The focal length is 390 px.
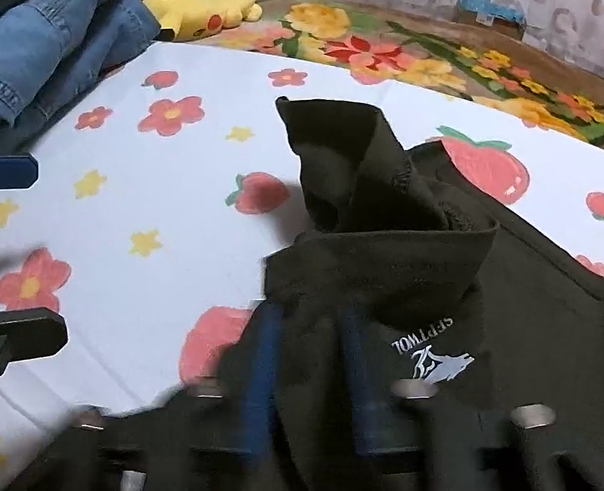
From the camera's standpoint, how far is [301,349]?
124 millimetres

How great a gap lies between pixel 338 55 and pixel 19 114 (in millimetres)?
805

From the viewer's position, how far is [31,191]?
20.7cm

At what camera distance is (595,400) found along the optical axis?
0.120m

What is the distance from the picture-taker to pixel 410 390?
0.081 metres

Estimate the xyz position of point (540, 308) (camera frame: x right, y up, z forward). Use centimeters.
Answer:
(10.1, -2.8, 14.9)

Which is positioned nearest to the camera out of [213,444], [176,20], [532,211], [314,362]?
[213,444]

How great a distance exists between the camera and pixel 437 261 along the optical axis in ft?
0.441

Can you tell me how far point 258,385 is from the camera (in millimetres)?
83

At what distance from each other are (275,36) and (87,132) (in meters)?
0.834

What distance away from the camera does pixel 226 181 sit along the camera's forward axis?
0.212m

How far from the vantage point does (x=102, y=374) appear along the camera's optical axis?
140 mm

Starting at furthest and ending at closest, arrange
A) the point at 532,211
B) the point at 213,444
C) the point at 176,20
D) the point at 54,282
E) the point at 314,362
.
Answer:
the point at 176,20 > the point at 532,211 > the point at 54,282 > the point at 314,362 > the point at 213,444

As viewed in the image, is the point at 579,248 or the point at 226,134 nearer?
the point at 579,248

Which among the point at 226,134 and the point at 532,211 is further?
the point at 226,134

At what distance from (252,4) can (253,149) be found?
40.17 inches

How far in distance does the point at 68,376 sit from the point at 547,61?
50.43 inches

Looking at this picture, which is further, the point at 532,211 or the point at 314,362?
the point at 532,211

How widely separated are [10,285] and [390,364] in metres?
0.179

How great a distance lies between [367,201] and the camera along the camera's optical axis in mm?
150

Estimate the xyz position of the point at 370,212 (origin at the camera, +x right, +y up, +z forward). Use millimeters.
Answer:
(26, 12, 152)

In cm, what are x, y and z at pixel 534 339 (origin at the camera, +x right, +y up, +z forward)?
(9.3, -3.9, 14.1)

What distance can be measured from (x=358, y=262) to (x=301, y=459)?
0.222 feet
